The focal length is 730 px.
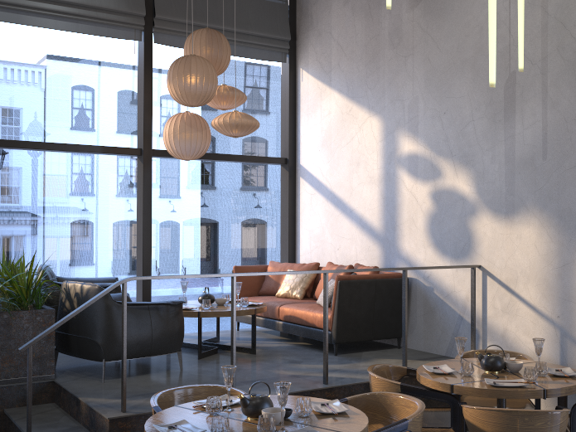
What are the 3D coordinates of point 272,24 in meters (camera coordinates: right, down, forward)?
(-0.19, -2.30, 8.87)

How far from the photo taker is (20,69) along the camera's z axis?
78.4 feet

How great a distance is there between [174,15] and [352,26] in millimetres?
1969

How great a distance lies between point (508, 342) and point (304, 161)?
3.70 metres

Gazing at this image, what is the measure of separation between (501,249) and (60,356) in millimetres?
4041

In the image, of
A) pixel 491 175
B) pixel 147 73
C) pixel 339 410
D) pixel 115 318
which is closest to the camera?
pixel 339 410

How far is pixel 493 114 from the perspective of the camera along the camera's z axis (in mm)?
6188

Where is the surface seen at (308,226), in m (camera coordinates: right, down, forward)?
(0.25, 0.13, 8.75)

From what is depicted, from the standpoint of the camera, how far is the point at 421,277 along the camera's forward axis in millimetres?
6972

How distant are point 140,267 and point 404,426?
16.1 feet

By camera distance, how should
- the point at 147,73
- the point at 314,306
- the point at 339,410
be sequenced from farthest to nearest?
the point at 147,73, the point at 314,306, the point at 339,410

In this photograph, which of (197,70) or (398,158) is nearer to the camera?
(197,70)

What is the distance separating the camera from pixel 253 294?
850 cm

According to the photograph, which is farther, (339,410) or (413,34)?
(413,34)

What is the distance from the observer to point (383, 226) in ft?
24.6

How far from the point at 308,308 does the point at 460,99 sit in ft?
8.05

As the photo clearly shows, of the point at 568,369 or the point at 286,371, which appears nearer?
the point at 568,369

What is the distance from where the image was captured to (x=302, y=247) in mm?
8881

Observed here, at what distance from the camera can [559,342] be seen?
5558mm

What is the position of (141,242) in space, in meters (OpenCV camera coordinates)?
(-1.58, 0.29, 8.09)

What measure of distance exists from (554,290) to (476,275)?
2.77ft

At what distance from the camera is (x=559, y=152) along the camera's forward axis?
5.58 m

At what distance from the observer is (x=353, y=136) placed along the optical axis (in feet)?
26.2
